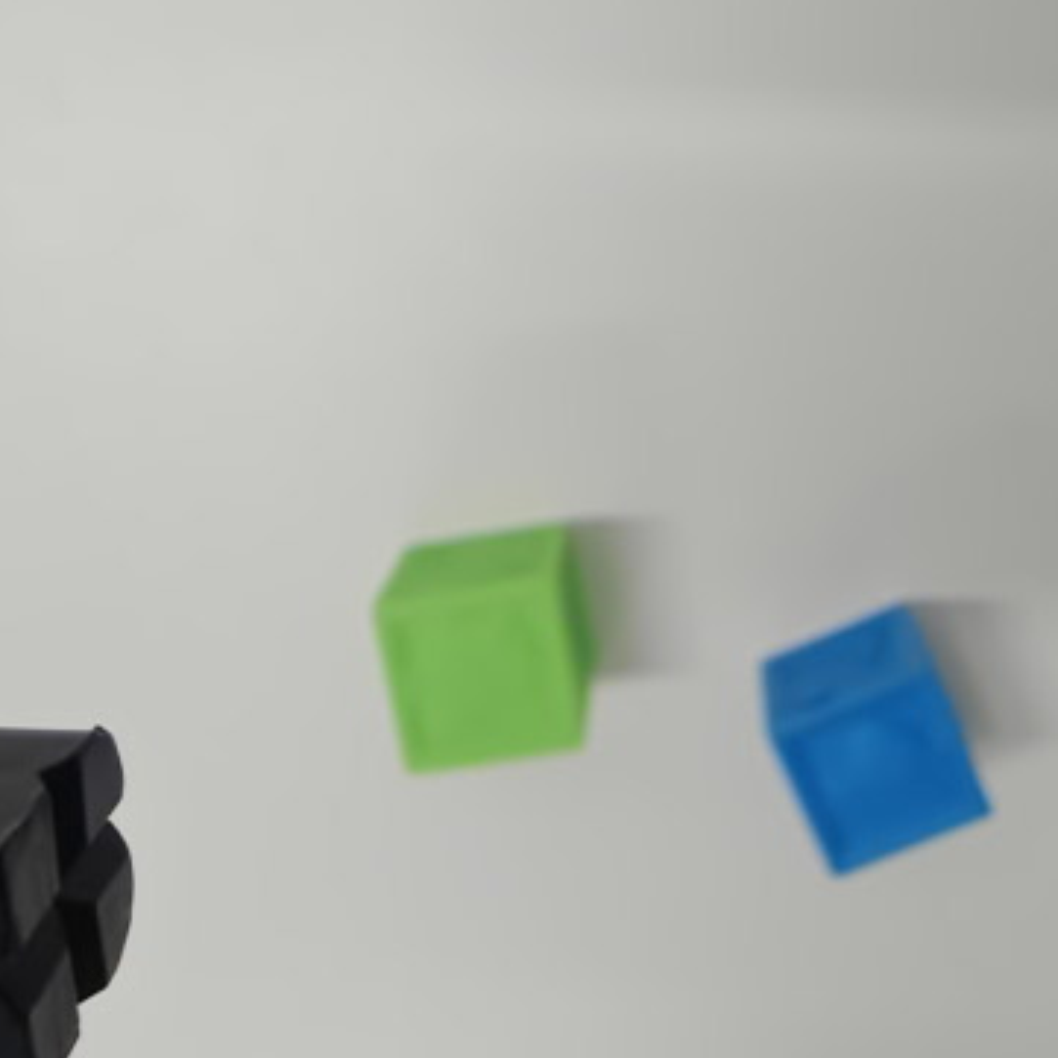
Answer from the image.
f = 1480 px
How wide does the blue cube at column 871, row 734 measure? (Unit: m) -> 0.056 m.
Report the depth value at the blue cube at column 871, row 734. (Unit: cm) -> 44.9 cm.
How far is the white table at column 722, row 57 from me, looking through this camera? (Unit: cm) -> 45.0 cm.
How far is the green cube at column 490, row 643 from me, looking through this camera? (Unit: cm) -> 43.3 cm.
